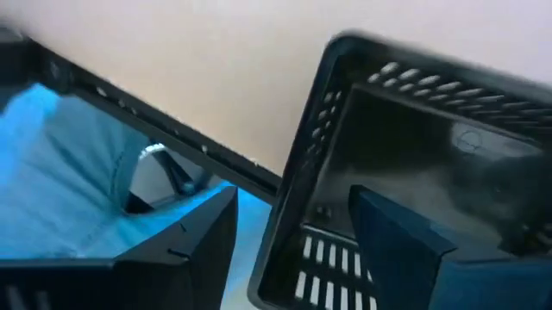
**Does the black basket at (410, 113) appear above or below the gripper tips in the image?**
above

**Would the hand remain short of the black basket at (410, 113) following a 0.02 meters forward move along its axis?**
yes

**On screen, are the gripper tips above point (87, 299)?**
yes

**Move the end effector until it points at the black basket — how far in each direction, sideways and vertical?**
right: 0.056 meters and up: 0.027 meters

